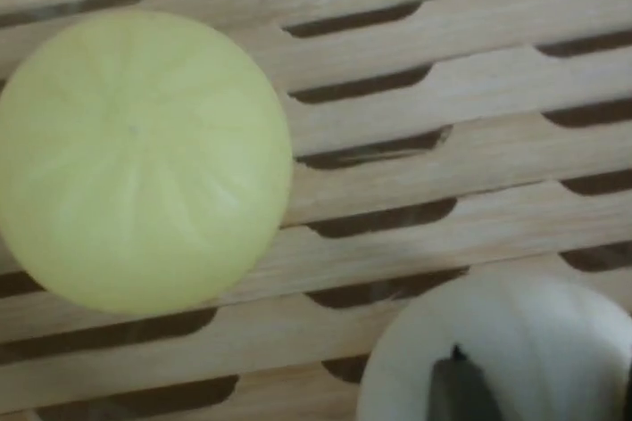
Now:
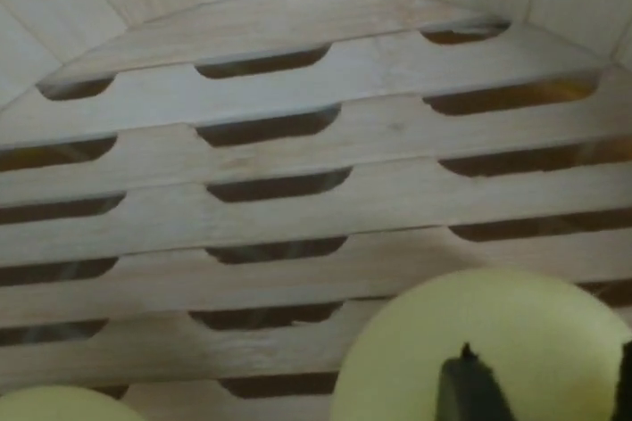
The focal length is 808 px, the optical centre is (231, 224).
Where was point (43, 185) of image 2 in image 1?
out of view
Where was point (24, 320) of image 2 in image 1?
out of view
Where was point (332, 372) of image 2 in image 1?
out of view
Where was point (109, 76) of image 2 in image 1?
out of view
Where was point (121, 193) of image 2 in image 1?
out of view
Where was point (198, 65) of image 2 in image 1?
out of view
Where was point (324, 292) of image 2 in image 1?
out of view
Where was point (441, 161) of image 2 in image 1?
out of view
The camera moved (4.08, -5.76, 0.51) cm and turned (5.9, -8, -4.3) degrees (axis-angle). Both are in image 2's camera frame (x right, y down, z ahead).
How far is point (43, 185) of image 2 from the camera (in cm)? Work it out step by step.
In image 1: out of view, so can't triangulate
Depth by eye ≈ 19.4 cm
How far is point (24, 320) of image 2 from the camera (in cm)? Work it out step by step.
In image 1: out of view, so can't triangulate
Depth by eye ≈ 18.8 cm
